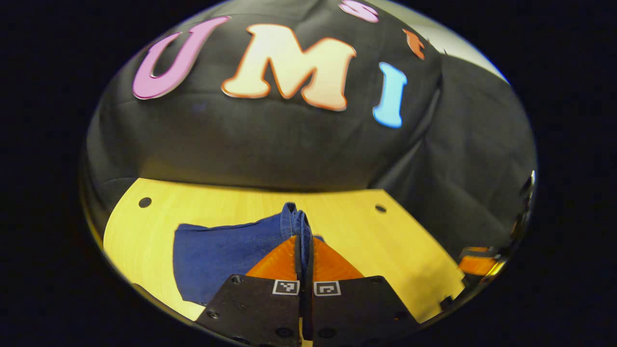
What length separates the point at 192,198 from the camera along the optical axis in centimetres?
35.4

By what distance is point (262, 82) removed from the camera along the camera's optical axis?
26.9 cm

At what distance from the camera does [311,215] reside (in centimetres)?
42.9

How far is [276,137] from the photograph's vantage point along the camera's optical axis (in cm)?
36.4

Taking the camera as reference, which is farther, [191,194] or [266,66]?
[191,194]

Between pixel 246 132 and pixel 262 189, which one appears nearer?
pixel 246 132

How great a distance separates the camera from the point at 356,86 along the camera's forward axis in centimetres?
33.1

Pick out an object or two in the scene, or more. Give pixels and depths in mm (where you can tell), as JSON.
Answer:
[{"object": "dark blue denim jeans", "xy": [226, 255]}, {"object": "pale yellow wooden counter", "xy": [386, 251], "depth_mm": 337}]

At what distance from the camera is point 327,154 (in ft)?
1.443

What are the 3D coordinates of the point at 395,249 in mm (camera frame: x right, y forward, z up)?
(250, 346, -238)

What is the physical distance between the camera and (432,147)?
0.521 meters

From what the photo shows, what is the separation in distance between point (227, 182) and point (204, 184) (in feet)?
0.350

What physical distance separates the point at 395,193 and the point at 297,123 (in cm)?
59.6

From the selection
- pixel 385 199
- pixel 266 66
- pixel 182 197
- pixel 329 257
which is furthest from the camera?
pixel 385 199

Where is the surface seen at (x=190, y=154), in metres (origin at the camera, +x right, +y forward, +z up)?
(-0.314, 0.318, 0.065)

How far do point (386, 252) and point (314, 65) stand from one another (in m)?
0.567

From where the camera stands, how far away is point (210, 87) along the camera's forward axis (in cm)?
23.5

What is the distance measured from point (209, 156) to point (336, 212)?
0.410m
